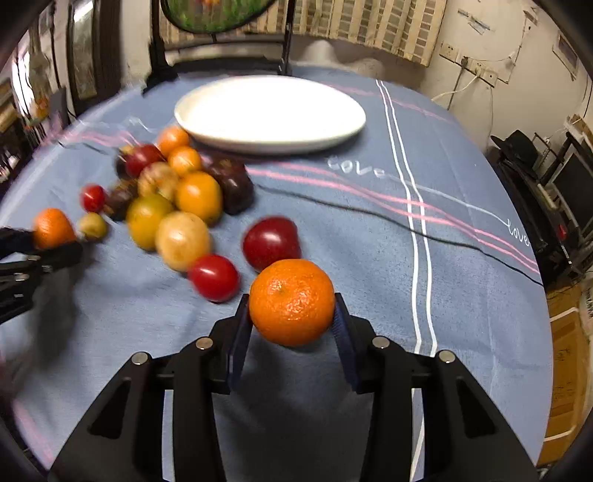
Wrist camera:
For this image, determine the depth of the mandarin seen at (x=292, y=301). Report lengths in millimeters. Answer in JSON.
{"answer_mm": 99}
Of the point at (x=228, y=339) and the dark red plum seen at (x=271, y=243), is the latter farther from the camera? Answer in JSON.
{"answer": true}
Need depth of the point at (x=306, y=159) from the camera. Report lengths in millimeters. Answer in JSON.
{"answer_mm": 221}
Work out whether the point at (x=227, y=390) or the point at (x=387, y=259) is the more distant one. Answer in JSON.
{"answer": "point at (x=387, y=259)"}
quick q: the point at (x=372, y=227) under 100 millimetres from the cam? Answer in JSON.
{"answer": false}
